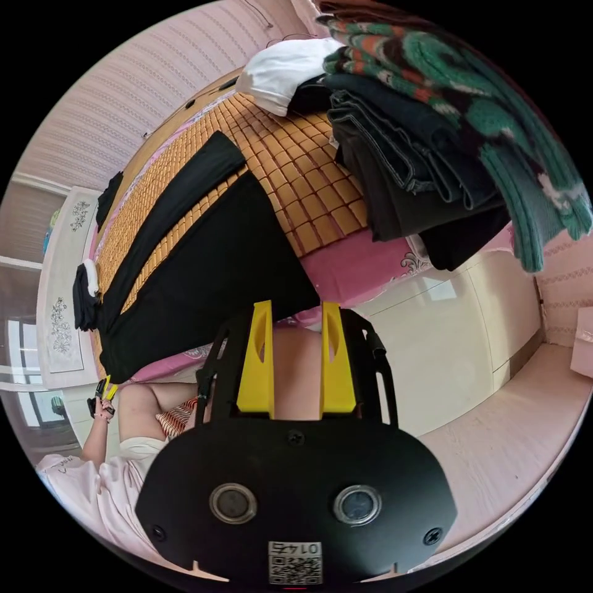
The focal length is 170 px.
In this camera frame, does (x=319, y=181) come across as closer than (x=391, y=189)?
No

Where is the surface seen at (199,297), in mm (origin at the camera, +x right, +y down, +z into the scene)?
(-143, -7, 227)

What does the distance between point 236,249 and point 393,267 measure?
0.191m

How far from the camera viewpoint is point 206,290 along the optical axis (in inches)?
8.77

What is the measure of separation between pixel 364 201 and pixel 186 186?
0.350 metres

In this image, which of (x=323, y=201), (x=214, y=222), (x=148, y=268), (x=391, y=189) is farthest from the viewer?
(x=148, y=268)

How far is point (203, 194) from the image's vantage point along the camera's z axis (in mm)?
246

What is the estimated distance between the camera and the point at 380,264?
171mm

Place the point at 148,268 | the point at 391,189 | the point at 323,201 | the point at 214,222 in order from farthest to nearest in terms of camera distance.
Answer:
the point at 148,268 → the point at 214,222 → the point at 323,201 → the point at 391,189

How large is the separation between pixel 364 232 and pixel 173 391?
0.674 metres

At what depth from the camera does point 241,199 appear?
212 millimetres

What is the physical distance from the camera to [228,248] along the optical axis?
21.3 centimetres

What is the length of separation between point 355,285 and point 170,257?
0.308 meters

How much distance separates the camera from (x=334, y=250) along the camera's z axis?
0.565 ft

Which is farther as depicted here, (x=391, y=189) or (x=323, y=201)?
(x=323, y=201)

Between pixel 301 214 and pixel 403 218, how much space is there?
0.115 metres

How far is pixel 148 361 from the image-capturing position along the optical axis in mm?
291

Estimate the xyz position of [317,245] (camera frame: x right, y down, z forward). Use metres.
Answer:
(0.020, -0.059, 0.175)

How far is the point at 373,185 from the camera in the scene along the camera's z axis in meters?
0.108

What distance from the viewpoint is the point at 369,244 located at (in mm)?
163

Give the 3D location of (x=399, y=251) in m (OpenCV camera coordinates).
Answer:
(0.109, -0.054, 0.162)

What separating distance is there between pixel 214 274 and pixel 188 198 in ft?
0.630

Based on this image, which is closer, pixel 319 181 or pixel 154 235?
pixel 319 181
